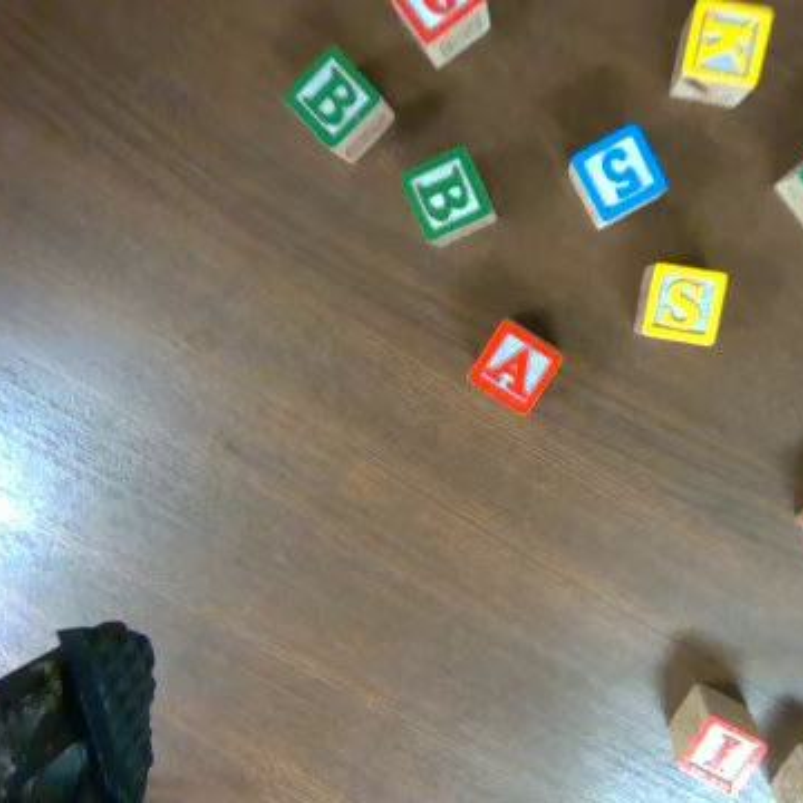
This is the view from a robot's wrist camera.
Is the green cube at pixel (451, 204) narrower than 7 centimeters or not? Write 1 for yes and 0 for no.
1
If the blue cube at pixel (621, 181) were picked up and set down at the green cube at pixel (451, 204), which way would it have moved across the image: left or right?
Left.
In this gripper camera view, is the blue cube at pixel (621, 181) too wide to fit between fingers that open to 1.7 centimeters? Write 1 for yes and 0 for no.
1
